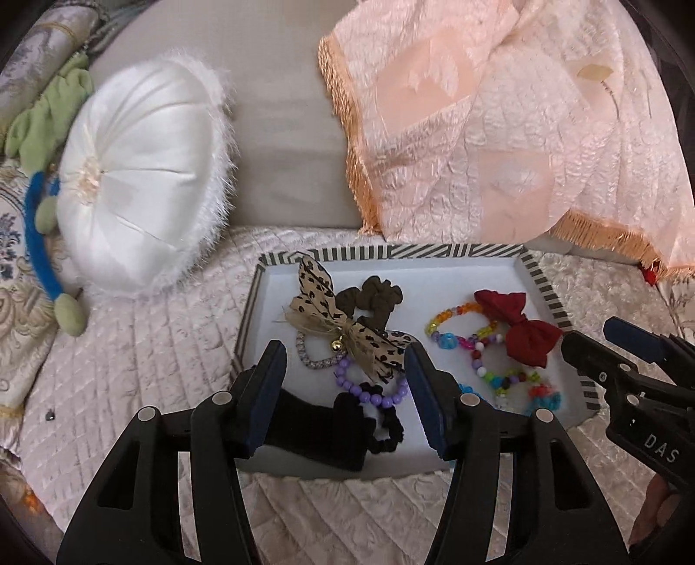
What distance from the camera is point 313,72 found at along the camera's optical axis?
26.9 cm

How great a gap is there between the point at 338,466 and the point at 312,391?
73 millimetres

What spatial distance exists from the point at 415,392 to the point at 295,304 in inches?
6.76

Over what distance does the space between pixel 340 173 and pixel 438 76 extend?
187mm

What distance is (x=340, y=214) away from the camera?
39.5 cm

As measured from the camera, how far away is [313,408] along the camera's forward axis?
0.184m

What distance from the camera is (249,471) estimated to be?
0.167 metres

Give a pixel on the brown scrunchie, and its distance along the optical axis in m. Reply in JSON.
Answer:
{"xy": [378, 298], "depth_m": 0.260}

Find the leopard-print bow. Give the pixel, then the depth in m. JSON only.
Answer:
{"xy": [343, 330], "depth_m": 0.233}

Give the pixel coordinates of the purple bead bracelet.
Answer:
[374,389]

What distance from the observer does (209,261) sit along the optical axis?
351 mm

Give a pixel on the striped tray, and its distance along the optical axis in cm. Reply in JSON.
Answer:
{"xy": [539, 278], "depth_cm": 25.5}

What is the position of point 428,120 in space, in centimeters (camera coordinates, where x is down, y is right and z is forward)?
(-18.5, 9.5, 25.0)

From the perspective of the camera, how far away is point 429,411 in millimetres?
80

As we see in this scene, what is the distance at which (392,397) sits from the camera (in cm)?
20.2

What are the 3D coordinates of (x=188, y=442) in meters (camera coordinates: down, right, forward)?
(0.049, -0.048, 0.062)

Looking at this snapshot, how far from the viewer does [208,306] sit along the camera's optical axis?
0.295 m

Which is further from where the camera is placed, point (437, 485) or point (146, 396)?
point (146, 396)

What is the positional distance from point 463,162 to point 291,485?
0.384 meters

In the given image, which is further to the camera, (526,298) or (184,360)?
(526,298)

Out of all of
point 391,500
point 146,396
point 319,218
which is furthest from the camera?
point 319,218
